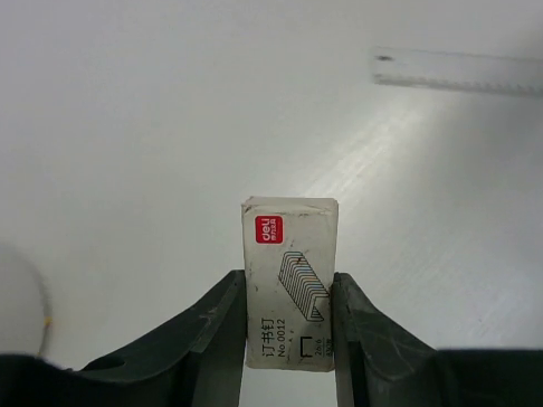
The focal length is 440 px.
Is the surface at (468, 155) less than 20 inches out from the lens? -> Yes
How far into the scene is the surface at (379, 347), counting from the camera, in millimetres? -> Around 79 millimetres
